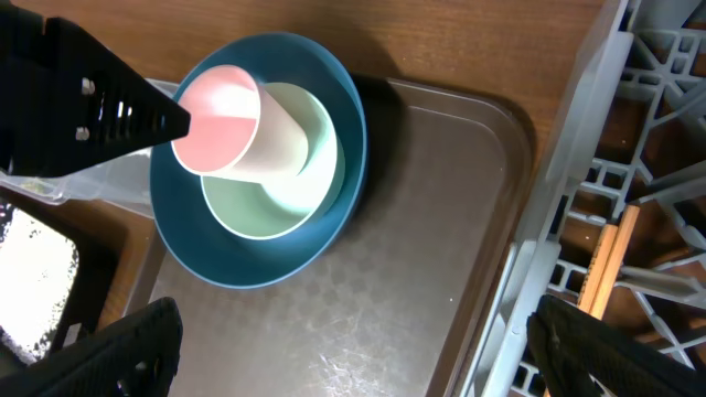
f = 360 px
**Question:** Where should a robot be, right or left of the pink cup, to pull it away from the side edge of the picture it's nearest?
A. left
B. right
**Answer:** B

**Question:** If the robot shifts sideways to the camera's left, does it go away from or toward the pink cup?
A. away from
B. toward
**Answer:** B

